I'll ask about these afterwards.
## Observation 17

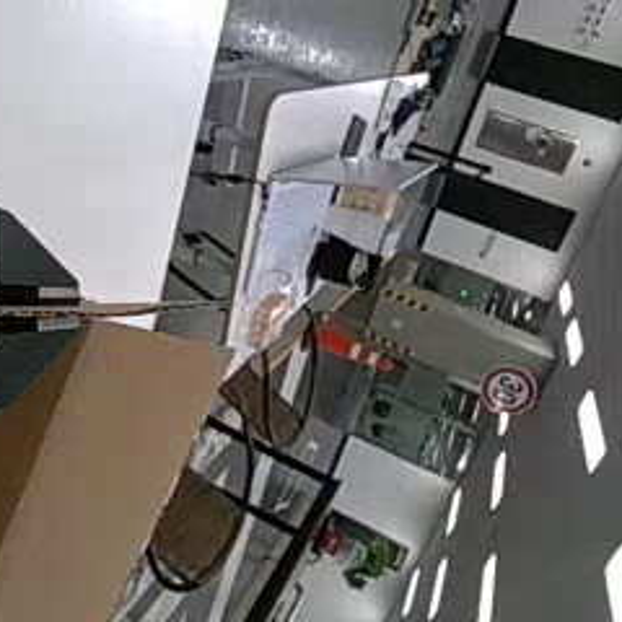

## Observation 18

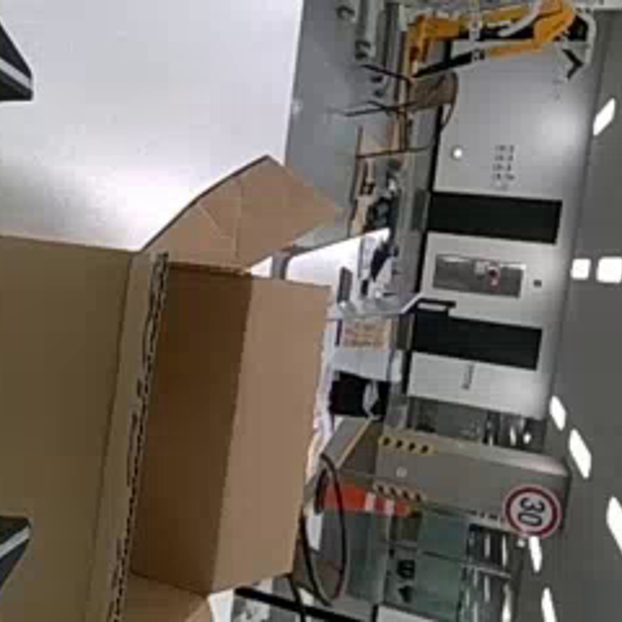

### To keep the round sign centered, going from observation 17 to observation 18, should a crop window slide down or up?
down

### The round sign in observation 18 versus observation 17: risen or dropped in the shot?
dropped

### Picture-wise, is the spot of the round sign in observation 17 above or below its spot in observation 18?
above

